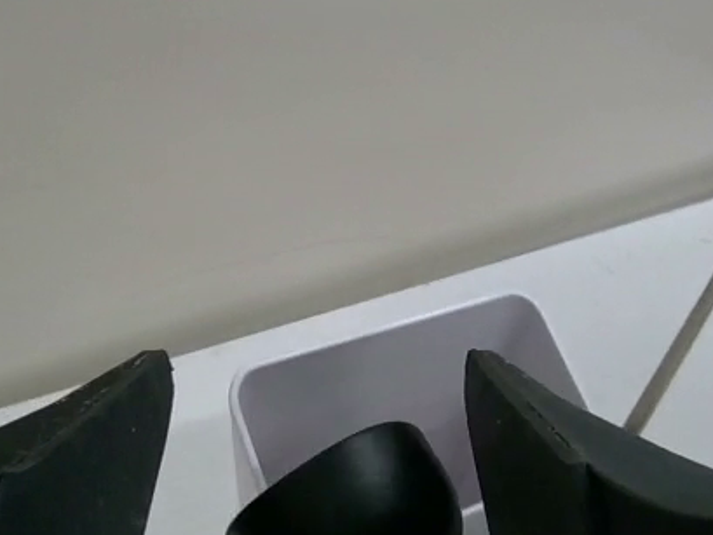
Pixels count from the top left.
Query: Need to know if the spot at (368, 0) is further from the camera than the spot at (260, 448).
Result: yes
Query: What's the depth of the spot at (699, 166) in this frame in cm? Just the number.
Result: 51.8
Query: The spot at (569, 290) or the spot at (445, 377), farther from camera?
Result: spot at (569, 290)
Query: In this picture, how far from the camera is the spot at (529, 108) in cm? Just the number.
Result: 37.8
